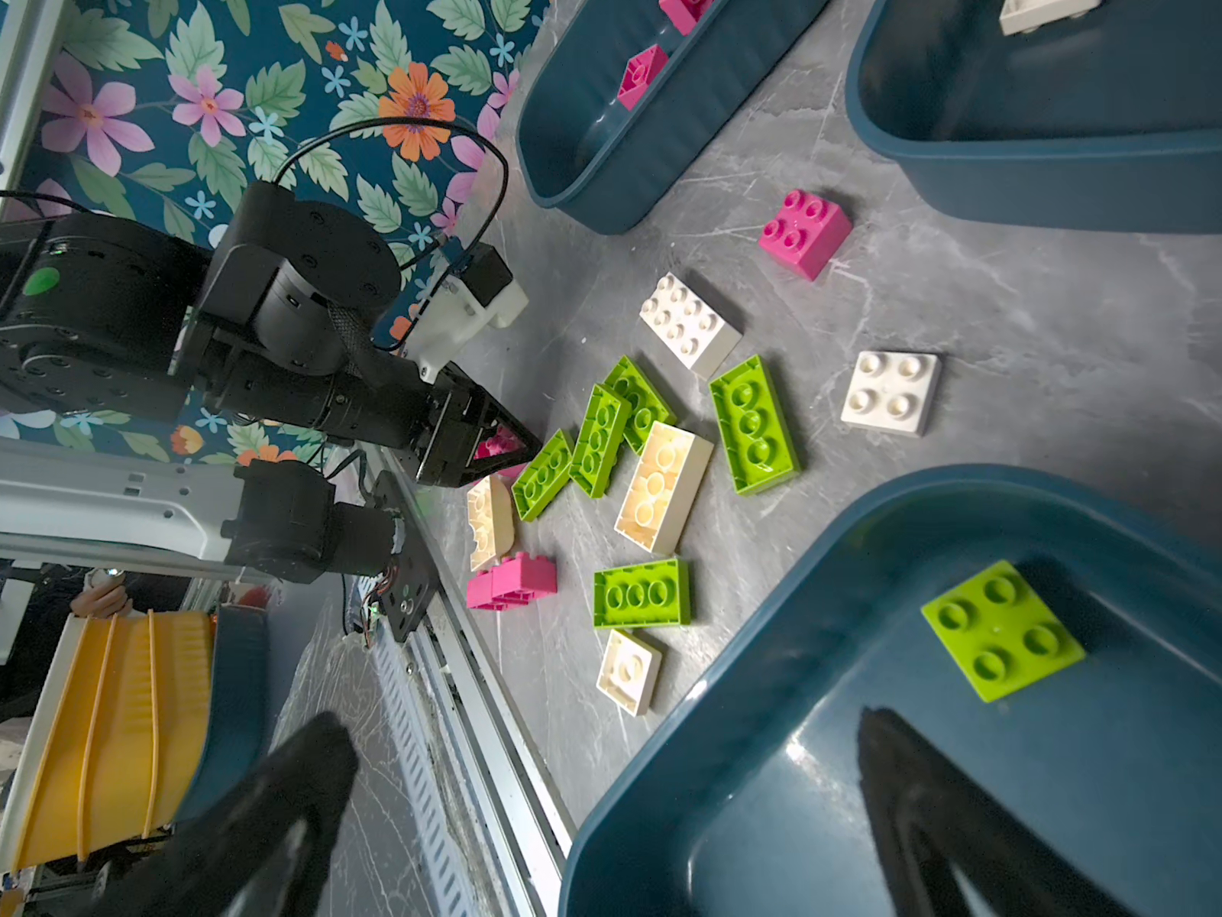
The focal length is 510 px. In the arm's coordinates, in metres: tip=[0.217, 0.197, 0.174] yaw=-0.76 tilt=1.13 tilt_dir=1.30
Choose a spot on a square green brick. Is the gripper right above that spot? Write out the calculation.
Square green brick: at (1000, 632)
Spot straight below the gripper: (883, 722)
Error right in the picture ~ 0.049 m
Error up in the picture ~ 0.024 m
Picture right, in the arm's axes = (cos(yaw), sin(yaw)) = (cos(-0.76), sin(-0.76)) = (0.725, -0.689)
Picture up, in the arm's axes = (-sin(yaw), cos(yaw)) = (0.689, 0.725)
Move = error right * picture right + error up * picture up = 0.049 * (0.725, -0.689) + 0.024 * (0.689, 0.725) = (0.052, -0.016) m
Goal = tip + move = (0.217, 0.197) + (0.052, -0.016) = (0.269, 0.181) m
Length of the move = sqrt(0.052**2 + (-0.016)**2) = 0.054 m
Lined up (within 0.02 m)? 0.054 >= 0.02, so no
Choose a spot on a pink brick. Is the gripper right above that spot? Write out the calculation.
Pink brick: at (802, 237)
Spot straight below the gripper: (883, 722)
Error right in the picture ~ 0.020 m (measured parallel to the ground, though from here the point appears left of the landing spot)
Error up in the picture ~ 0.202 m
Picture right, in the arm's axes = (cos(yaw), sin(yaw)) = (cos(-0.76), sin(-0.76)) = (0.725, -0.689)
Picture up, in the arm's axes = (-sin(yaw), cos(yaw)) = (0.689, 0.725)
Move = error right * picture right + error up * picture up = 0.020 * (0.725, -0.689) + 0.202 * (0.689, 0.725) = (0.154, 0.133) m
Goal = tip + move = (0.217, 0.197) + (0.154, 0.133) = (0.371, 0.330) m
Length of the move = sqrt(0.154**2 + 0.133**2) = 0.203 m
Lined up (within 0.02 m)? 0.203 >= 0.02, so no
